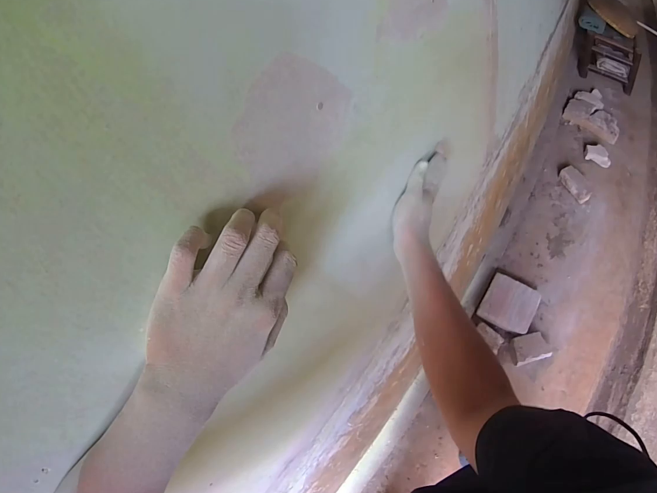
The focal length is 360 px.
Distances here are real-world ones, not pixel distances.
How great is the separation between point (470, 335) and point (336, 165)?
262 mm

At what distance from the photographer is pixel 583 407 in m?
1.090

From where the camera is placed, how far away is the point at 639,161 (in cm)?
152.1

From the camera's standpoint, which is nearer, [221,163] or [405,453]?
[221,163]

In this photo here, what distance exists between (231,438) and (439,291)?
32.5 cm

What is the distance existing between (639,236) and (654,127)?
0.981m

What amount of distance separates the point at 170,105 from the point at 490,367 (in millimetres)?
420

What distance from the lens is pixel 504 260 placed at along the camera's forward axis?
4.928ft

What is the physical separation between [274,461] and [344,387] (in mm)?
200

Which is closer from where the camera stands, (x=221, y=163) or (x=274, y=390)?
(x=221, y=163)

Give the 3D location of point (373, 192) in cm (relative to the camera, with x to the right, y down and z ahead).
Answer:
(5.4, -6.5, 42.7)

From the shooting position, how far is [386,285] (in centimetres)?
59.6

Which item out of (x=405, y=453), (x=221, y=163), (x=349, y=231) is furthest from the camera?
(x=405, y=453)

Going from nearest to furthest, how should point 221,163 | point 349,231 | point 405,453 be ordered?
point 221,163 → point 349,231 → point 405,453

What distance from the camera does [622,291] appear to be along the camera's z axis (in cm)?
124.5

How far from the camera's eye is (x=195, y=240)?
0.709 ft

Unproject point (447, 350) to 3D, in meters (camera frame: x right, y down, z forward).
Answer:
(0.144, 0.129, 0.409)

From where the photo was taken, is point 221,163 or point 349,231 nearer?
point 221,163

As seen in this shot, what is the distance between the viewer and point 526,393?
47.39 inches

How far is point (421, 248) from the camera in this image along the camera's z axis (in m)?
0.464

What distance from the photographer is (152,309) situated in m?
0.226

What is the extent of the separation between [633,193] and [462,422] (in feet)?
6.415

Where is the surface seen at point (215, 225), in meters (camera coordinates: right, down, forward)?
(-0.083, -0.015, 0.254)
